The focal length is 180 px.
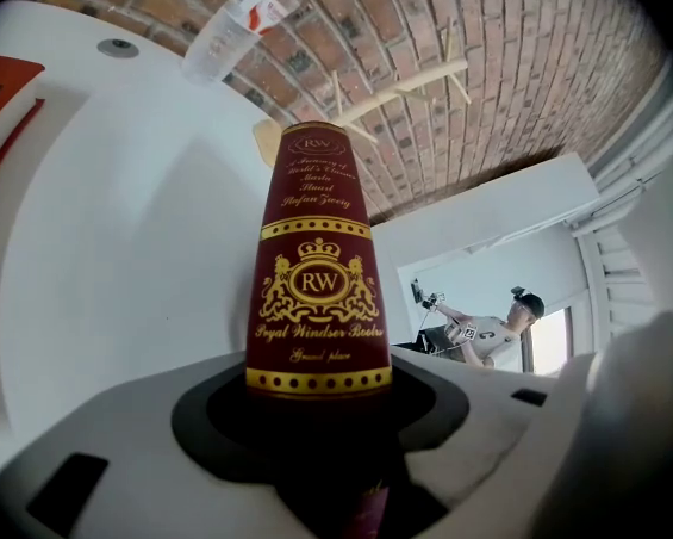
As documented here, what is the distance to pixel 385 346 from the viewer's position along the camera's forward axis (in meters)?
0.081

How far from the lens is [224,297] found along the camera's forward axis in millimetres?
142

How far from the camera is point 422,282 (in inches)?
75.28

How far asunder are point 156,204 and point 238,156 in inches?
5.30

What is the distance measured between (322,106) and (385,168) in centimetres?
33.4

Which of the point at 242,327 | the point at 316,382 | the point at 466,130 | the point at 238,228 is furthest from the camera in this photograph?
the point at 466,130

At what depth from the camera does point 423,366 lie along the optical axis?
7.9cm

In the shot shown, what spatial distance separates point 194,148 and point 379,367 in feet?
0.824

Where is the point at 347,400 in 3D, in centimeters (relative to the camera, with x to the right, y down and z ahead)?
(0.5, 5.3, 6.5)

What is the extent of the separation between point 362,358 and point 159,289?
142 mm

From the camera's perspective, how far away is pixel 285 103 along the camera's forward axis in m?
0.279

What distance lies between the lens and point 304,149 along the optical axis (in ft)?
0.326

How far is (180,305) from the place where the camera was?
107 millimetres

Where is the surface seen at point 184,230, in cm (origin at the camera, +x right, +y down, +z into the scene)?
(-12.8, -3.2, 12.0)

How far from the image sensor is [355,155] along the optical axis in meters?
0.487

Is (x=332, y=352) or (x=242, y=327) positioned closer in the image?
(x=332, y=352)

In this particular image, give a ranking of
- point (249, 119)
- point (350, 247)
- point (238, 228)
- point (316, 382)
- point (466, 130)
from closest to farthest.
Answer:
point (316, 382) < point (350, 247) < point (238, 228) < point (249, 119) < point (466, 130)

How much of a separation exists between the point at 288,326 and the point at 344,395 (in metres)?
0.037

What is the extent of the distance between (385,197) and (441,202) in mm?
270

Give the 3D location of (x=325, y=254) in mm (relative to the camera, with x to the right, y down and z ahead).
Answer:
(-5, -7, 79)

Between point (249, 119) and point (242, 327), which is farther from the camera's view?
point (249, 119)

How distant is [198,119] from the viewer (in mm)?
141

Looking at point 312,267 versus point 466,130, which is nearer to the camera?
point 312,267
